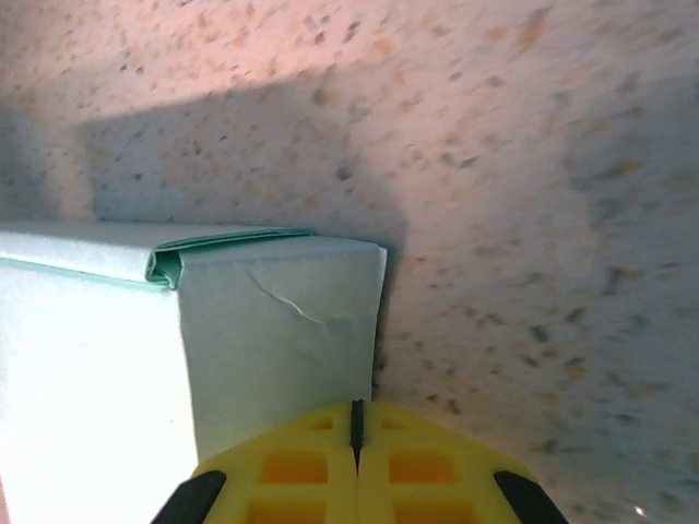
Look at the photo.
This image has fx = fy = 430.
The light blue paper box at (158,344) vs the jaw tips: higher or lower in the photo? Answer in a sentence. The light blue paper box at (158,344) is higher in the photo.
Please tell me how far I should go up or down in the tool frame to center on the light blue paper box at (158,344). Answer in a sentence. In the gripper frame, the vertical correction needed to align with the light blue paper box is 2.5 centimetres up.
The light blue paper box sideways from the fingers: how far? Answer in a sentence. Lining my fingers up with the light blue paper box takes a sideways move of 3.6 centimetres to the left.
